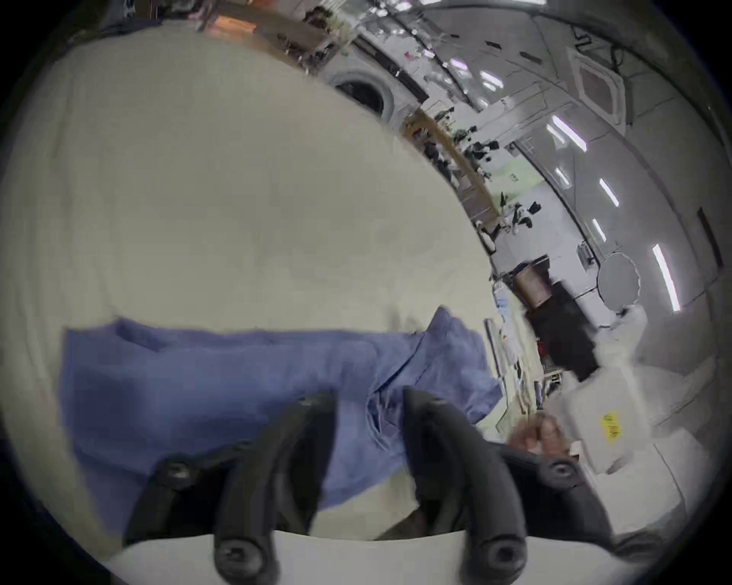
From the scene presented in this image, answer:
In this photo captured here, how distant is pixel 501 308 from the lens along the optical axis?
74.0cm

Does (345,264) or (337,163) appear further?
(337,163)

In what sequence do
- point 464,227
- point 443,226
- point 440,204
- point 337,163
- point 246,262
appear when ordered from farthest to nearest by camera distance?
point 464,227
point 440,204
point 443,226
point 337,163
point 246,262

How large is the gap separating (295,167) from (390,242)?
171 mm

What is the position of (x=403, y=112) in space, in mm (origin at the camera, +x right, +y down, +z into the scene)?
(224, -1099, 1013)

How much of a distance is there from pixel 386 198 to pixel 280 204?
0.231 m

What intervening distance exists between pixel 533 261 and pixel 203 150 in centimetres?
532.5

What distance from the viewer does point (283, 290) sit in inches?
6.57

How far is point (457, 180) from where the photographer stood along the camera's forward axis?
3936 mm

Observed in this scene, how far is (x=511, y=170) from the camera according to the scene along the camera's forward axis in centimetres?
386.1

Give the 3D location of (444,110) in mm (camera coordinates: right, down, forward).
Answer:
(2330, -5443, 4666)

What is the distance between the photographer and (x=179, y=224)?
0.118 metres

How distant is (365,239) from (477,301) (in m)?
0.407

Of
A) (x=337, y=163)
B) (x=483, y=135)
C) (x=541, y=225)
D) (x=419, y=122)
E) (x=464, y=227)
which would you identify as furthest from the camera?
(x=483, y=135)

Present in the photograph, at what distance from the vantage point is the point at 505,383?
1.565ft

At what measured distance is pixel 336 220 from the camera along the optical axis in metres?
0.247

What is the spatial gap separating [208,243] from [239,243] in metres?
0.026

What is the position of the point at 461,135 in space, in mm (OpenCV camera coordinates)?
(2279, -3789, 4004)

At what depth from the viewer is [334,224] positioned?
0.243 metres

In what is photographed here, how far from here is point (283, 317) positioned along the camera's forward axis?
0.158 meters

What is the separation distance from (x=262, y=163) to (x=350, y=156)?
20.4 centimetres

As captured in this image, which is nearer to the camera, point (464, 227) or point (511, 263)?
point (464, 227)
